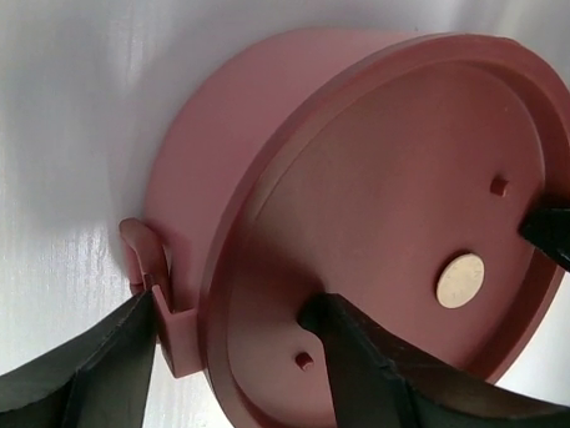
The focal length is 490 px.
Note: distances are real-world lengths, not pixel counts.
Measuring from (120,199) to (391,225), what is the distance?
0.092 meters

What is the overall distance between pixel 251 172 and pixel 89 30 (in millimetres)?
76

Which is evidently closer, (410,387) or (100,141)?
(410,387)

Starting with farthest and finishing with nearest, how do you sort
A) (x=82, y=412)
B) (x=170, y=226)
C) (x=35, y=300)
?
(x=35, y=300) > (x=170, y=226) > (x=82, y=412)

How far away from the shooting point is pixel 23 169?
149 mm

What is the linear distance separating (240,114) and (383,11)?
0.094m

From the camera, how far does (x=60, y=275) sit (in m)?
0.167

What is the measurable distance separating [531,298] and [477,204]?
0.188ft

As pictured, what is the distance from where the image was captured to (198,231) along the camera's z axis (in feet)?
0.417

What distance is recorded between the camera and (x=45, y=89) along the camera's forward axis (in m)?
0.145

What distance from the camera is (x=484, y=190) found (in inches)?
6.57

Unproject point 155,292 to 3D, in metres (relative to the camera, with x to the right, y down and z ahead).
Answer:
(-0.036, 0.022, 0.130)

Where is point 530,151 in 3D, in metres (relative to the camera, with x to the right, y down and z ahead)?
(0.083, -0.021, 0.171)

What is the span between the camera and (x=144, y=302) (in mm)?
131

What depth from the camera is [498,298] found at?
0.194m

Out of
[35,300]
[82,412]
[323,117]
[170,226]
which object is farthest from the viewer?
[35,300]

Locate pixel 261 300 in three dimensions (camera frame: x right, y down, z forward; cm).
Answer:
(-0.7, 2.4, 13.3)

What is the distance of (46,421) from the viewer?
0.064m

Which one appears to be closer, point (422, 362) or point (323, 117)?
point (422, 362)

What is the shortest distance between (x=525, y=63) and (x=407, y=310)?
84mm

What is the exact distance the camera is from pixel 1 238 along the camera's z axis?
0.153m

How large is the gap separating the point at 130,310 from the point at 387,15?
0.489 ft
